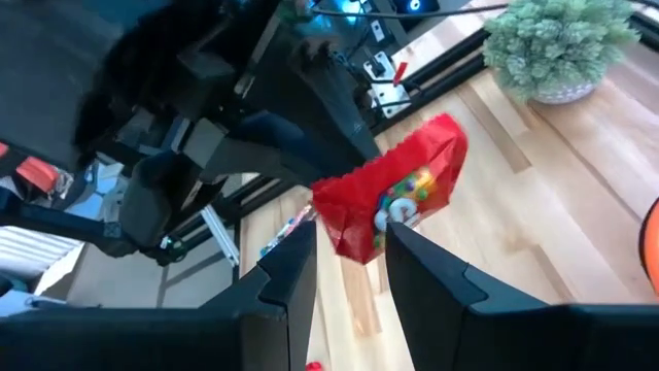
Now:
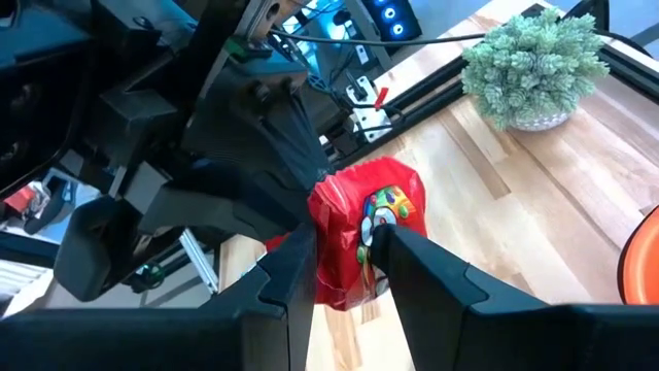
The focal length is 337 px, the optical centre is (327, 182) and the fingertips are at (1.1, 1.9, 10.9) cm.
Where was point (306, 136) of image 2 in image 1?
[342, 96]
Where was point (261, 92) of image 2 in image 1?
[309, 51]
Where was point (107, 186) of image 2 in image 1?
[168, 141]
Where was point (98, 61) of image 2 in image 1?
[171, 27]
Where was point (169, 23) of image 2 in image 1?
out of view
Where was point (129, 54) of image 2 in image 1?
[196, 20]
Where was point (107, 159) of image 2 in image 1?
[175, 114]
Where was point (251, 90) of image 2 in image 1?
[302, 49]
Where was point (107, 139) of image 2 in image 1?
[177, 95]
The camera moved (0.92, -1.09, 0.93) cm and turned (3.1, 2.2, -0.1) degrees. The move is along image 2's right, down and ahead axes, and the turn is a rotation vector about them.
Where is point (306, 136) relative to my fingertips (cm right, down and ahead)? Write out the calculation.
Match in image 1: (342, 96)
Lens distortion: small
Corrected for the turn = (342, 96) rotated by (-3.1, -2.2, 0.1) degrees = (329, 115)
Shift in x = 329 − 306 = 23 px
Pixels from centre = 329 − 327 = 2 px
Depth = (focal length × move right − pixels from centre × move ahead) / shift = (337 × 0.92 − 2 × 0.93) / 23 = (310.04 − 1.86) / 23 = 308.18 / 23 = 13.4 cm
Right of the camera = (x − centre x) × depth / focal length = (306 − 327) × 13.4 / 337 = -0.8 cm
Down from the camera = (y − centre y) × depth / focal length = (136 − 182) × 13.4 / 337 = -1.8 cm
Offset = (right, down, depth) − fingertips = (-0.8, -1.8, 13.4) − (1.1, 1.9, 10.9) = (-1.9, -3.7, 2.5) cm
If I closed now, would that point be between the fingertips? no
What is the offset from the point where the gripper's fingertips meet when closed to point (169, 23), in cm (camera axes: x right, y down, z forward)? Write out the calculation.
Match in image 1: out of view, so can't triangulate
Depth by eye ≈ 11.1 cm
Right of the camera = (x − centre x) × depth / focal length = (169 − 327) × 11.1 / 337 = -5.2 cm
Down from the camera = (y − centre y) × depth / focal length = (23 − 182) × 11.1 / 337 = -5.2 cm
Offset = (right, down, depth) − fingertips = (-5.2, -5.2, 11.1) − (1.1, 1.9, 10.9) = (-6.3, -7.1, 0.2) cm
If I closed now, would that point be between the fingertips? no
